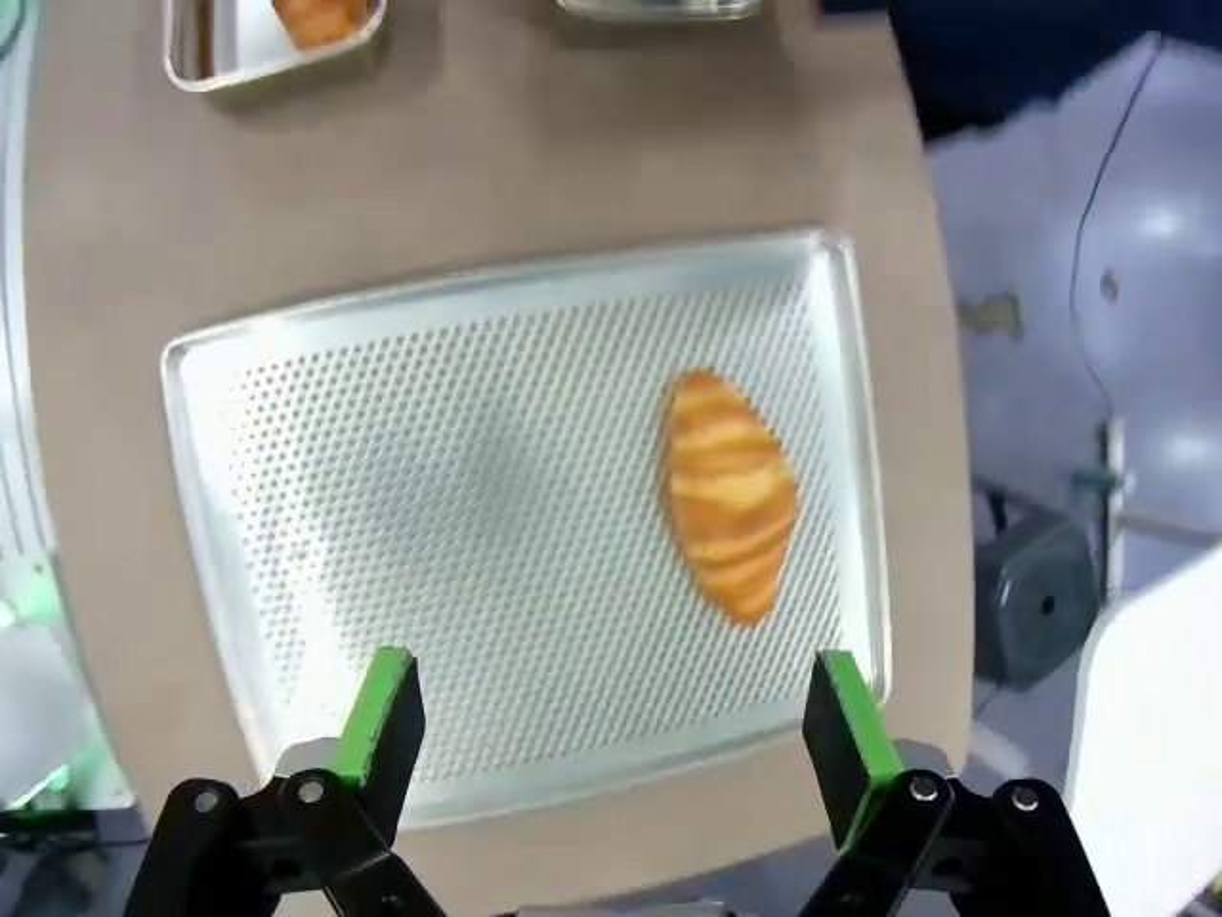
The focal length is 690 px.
**Question:** How wide should I open the fingers to get around the golden croissant seen at (732, 488) in meters? Use a full sentence.
**Answer:** To fit around the golden croissant seen at (732, 488), the fingers should spread 0.070 m.

**Question:** Give me the longest visible dimension of the golden croissant seen at (732, 488). [meters] Use a full sentence.
**Answer:** End to end, the golden croissant seen at (732, 488) spans about 0.129 m.

